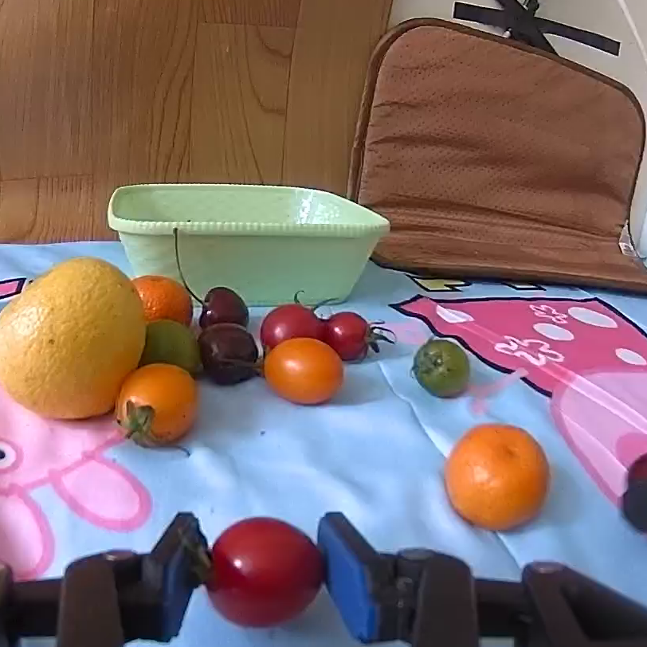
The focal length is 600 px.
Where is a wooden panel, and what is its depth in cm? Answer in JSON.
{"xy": [30, 41], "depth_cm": 41.9}
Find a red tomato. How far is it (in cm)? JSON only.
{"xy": [265, 571], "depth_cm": 13.0}
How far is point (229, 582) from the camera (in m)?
0.131
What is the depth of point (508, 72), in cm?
50.9
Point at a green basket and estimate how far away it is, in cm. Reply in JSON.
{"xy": [244, 239], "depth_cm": 32.5}
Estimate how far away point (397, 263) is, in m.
0.467
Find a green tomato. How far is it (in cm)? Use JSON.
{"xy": [440, 366], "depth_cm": 26.3}
